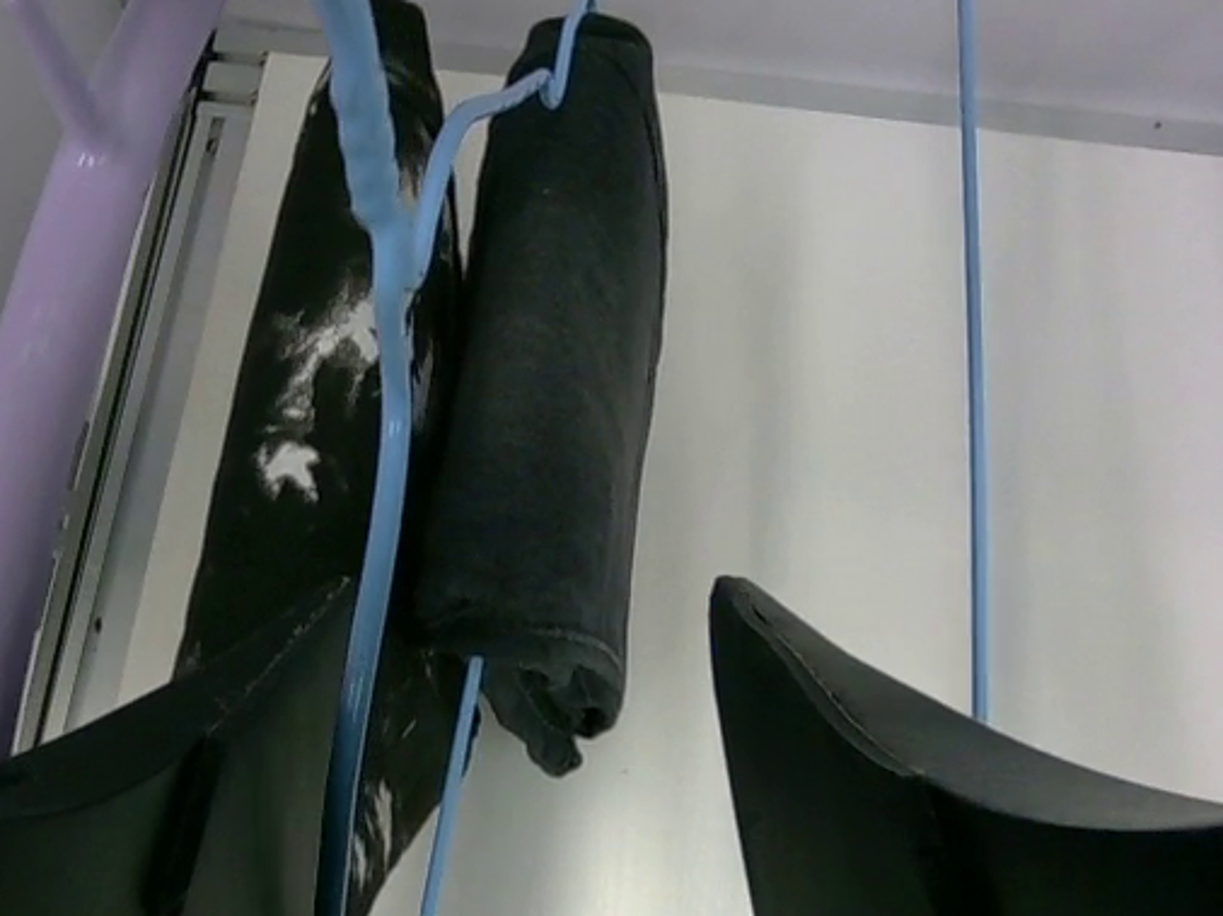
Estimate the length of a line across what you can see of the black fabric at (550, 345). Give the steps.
Physical size ≈ 25.0 cm
Endpoints: (510, 729), (585, 20)
Apparent size = √((585 - 510)² + (729 - 20)²) = 713 px
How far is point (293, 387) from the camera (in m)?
0.219
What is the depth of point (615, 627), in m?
0.275
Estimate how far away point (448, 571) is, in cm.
22.6
